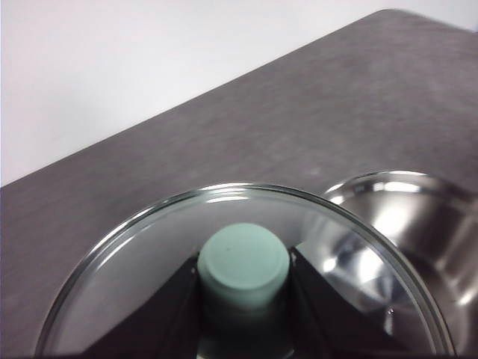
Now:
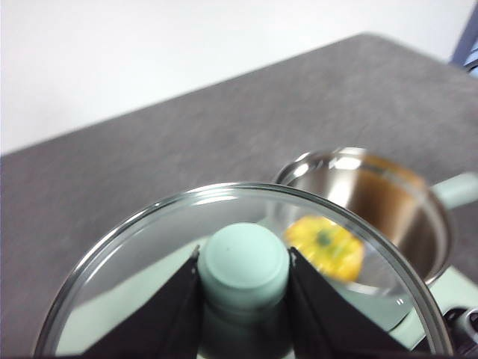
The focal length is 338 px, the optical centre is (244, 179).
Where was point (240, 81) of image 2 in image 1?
[252, 77]
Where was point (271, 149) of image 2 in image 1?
[295, 156]
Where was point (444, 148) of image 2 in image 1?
out of view
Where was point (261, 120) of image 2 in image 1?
[281, 122]
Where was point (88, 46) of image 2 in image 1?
[82, 59]
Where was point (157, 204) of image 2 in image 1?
moved
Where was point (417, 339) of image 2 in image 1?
out of view
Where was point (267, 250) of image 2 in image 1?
moved
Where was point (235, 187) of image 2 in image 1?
moved
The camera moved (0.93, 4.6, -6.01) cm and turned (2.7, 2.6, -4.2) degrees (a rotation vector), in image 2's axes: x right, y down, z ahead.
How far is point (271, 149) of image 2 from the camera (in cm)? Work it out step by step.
Match in image 1: (295, 156)
Lens distortion: small
With the camera's turn undone = (295, 156) rotated by (-2.7, -2.6, 4.2) degrees = (280, 175)
Parallax in y = 175 - 149 = 26 px
Pixels from centre = 175 - 179 = -4 px
Depth = (focal length * move down - pixels from centre * move ahead) / parallax = (338 * 4.6 - (-4) * (-6.01)) / 26 = (1554.8 - 24.04) / 26 = 1530.76 / 26 = 58.9 cm
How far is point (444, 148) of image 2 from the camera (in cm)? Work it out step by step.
Match in image 1: out of view, so can't triangulate
Depth by eye ≈ 59.5 cm
